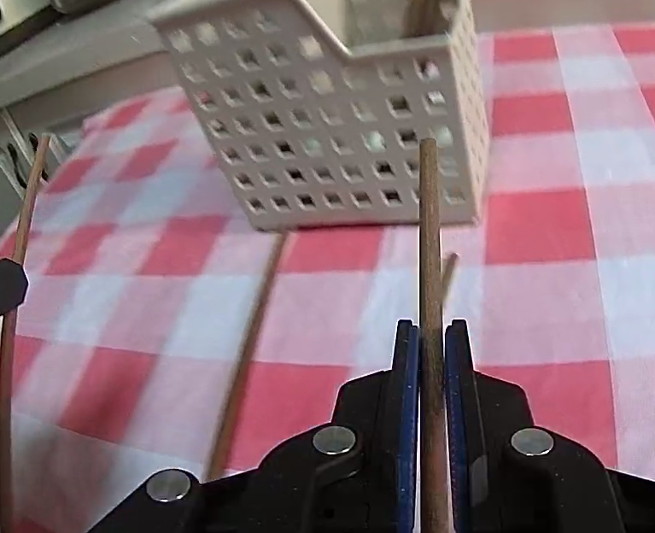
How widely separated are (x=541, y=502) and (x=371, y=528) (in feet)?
0.082

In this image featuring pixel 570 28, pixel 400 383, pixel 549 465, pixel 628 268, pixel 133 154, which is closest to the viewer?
pixel 549 465

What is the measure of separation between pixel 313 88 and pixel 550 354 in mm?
160

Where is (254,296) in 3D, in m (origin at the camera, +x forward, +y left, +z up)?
(0.288, 0.040, -0.017)

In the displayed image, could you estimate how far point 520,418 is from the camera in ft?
0.286

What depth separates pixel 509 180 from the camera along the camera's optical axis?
29.0cm

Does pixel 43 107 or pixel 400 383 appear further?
pixel 43 107

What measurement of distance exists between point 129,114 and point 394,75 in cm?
45.4

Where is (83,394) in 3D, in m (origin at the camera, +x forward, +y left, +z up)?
(0.277, 0.143, -0.075)

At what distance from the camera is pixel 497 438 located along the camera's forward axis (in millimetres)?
83

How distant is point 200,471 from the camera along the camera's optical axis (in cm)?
22.0

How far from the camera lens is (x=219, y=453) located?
0.222 m

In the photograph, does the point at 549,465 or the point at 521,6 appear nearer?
the point at 549,465

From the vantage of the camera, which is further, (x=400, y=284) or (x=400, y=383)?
(x=400, y=284)

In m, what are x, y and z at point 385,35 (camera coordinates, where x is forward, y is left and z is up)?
(0.282, -0.030, 0.133)

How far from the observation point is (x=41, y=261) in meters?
0.401

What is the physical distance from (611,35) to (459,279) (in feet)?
1.007

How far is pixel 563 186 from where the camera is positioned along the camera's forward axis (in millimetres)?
271

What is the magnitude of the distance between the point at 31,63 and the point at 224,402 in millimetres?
636

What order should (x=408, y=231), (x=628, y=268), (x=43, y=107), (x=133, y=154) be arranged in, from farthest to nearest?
1. (x=43, y=107)
2. (x=133, y=154)
3. (x=408, y=231)
4. (x=628, y=268)

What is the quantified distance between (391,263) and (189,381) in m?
0.122

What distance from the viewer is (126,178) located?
454mm

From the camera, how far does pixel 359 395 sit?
0.099 meters
